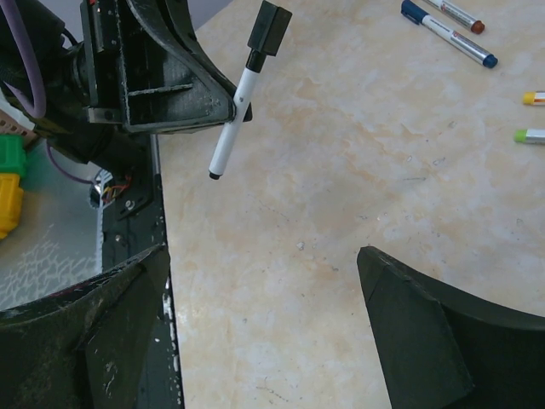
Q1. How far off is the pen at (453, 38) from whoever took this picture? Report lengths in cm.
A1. About 32.5 cm from the camera.

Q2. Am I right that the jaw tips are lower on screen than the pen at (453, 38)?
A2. Yes.

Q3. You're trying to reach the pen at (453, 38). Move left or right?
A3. That's right.

